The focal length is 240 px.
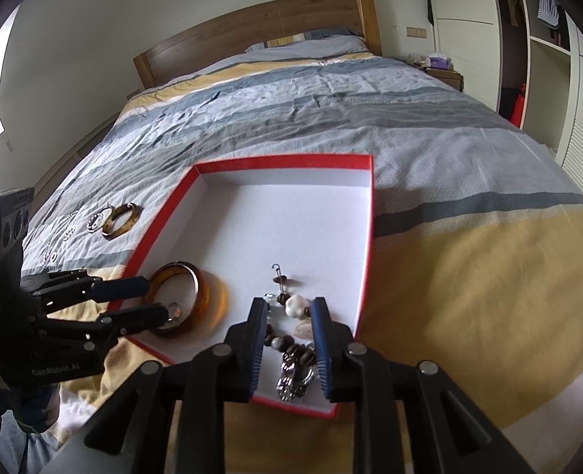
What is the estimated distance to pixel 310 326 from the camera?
0.506 feet

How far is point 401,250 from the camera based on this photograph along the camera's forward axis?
0.173m

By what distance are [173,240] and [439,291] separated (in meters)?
0.256

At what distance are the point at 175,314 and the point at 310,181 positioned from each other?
0.184 metres

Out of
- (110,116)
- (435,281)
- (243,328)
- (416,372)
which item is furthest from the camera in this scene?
(110,116)

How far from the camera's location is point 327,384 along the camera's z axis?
0.067m

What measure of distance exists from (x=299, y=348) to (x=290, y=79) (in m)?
0.860

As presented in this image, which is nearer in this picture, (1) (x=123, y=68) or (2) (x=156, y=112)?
(2) (x=156, y=112)

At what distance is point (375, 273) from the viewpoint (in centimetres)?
16.8

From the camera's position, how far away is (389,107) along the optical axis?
1.274 feet

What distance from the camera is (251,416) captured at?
120mm

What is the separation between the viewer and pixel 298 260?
0.196 metres

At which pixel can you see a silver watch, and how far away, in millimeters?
[294, 379], 130 millimeters

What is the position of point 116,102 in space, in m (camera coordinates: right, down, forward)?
(-1.630, -1.273, 1.519)

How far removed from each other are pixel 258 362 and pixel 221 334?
102 millimetres

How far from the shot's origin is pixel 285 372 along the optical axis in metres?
0.137

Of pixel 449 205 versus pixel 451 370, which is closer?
pixel 451 370

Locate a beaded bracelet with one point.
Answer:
[288,322]

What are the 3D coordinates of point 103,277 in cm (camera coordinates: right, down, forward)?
(-23.8, 4.9, 23.1)
